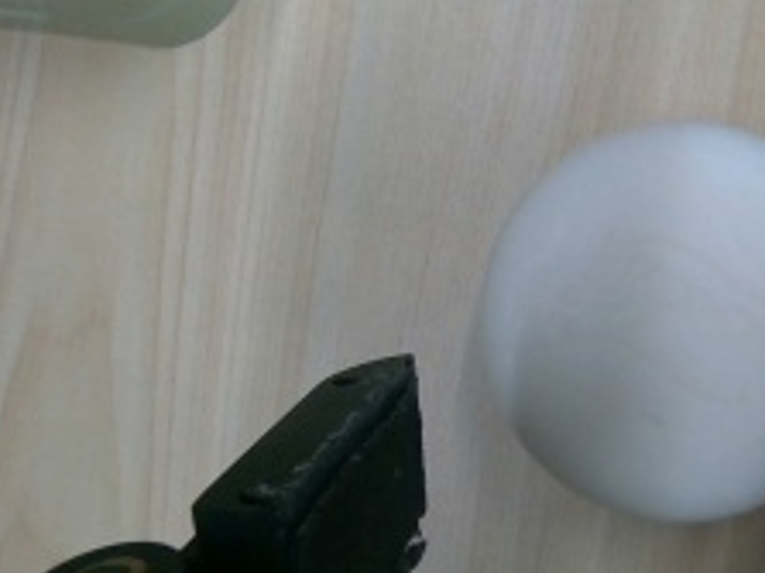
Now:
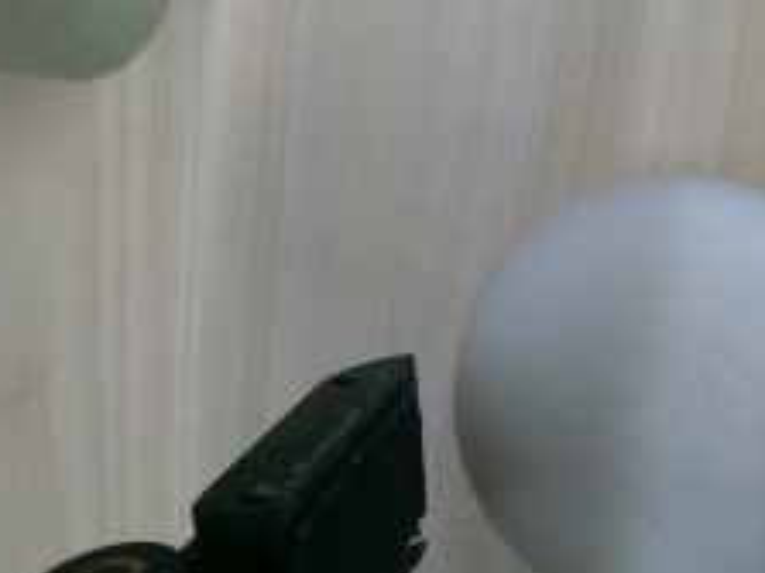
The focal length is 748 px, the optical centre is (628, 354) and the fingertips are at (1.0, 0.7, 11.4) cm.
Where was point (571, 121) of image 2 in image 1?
[594, 92]
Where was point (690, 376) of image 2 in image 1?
[690, 288]
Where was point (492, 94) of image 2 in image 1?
[525, 67]
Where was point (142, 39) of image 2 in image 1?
[222, 11]
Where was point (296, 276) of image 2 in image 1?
[342, 223]
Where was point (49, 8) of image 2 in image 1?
out of view
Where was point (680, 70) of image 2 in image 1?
[693, 50]
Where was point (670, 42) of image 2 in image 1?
[685, 26]
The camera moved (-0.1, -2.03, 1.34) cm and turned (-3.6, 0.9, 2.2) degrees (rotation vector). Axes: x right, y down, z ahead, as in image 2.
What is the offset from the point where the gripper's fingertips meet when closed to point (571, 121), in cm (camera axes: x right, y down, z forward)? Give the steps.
Same point in image 1: (594, 92)
Lens distortion: small
Corrected for the turn = (594, 92) rotated by (3.6, -0.9, -2.2) degrees = (570, 39)
Shift in y = 39 - 121 = -82 px
Pixels from centre = 39 - 354 = -315 px
Depth = (focal length · move down - pixels from centre · move ahead) / shift = (748 · (-2.03) - (-315) · 1.34) / (-82) = (-1518.44 - (-422.1)) / (-82) = -1096.34 / (-82) = 13.4 cm
Right of the camera = (x - centre x) · depth / focal length = (571 - 628) · 13.4 / 748 = -1.0 cm
Down from the camera = (y - centre y) · depth / focal length = (121 - 354) · 13.4 / 748 = -4.2 cm
From the fingertips = (right, down, depth) - fingertips = (-1.0, -4.2, 13.4) - (1.0, 0.7, 11.4) = (-2.0, -4.9, 2.0) cm
Between the fingers? no
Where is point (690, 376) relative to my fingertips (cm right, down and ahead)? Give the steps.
Same point in image 1: (690, 288)
Lens distortion: small
Corrected for the turn = (690, 288) rotated by (3.6, -0.9, -2.2) degrees = (675, 238)
Shift in y = 238 - 376 = -138 px
Pixels from centre = 238 - 354 = -116 px
Depth = (focal length · move down - pixels from centre · move ahead) / shift = (748 · (-2.03) - (-116) · 1.34) / (-138) = (-1518.44 - (-155.44)) / (-138) = -1363 / (-138) = 9.9 cm
Right of the camera = (x - centre x) · depth / focal length = (690 - 628) · 9.9 / 748 = 0.8 cm
Down from the camera = (y - centre y) · depth / focal length = (376 - 354) · 9.9 / 748 = 0.3 cm
From the fingertips = (right, down, depth) - fingertips = (0.8, 0.3, 9.9) - (1.0, 0.7, 11.4) = (-0.2, -0.4, -1.5) cm
Between the fingers? yes
